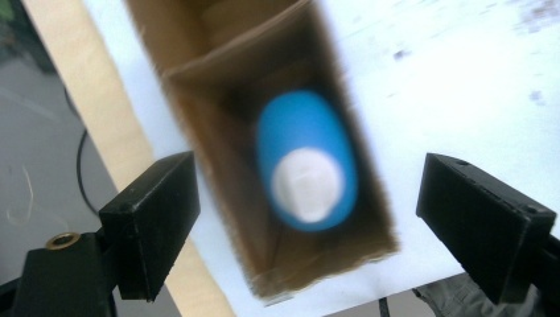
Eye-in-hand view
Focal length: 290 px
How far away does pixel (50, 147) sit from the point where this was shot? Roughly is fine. Depth: 107 cm.
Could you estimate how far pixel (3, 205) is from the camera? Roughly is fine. Estimated at 113 cm.
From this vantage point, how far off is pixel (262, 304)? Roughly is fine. Estimated at 37 cm.
